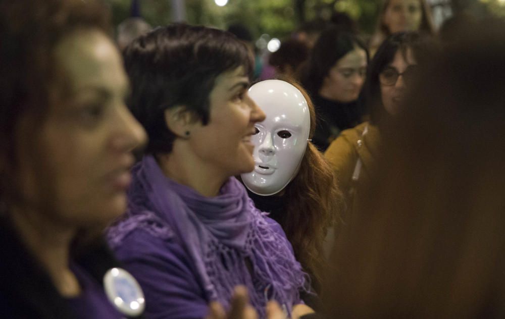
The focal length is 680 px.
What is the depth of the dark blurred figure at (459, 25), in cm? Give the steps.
Edges: (438, 35), (475, 19)
Physical span ≈ 7.2 cm
Span in pixels = √((475 - 438)² + (35 - 19)²) = 40 px
Distance from the camera = focal length · physical span / span in pixels = 680 · 7.2 / 40 = 122.4 cm
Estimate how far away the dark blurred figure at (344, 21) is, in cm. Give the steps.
Edges: (330, 17), (356, 27)
Physical span ≈ 27.6 cm
Span in pixels = √((356 - 330)² + (27 - 17)²) = 28 px
Distance from the camera = focal length · physical span / span in pixels = 680 · 27.6 / 28 = 670.3 cm
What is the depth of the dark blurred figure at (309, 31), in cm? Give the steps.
Edges: (320, 18), (304, 42)
Physical span ≈ 27.9 cm
Span in pixels = √((320 - 304)² + (42 - 18)²) = 29 px
Distance from the camera = focal length · physical span / span in pixels = 680 · 27.9 / 29 = 654.2 cm
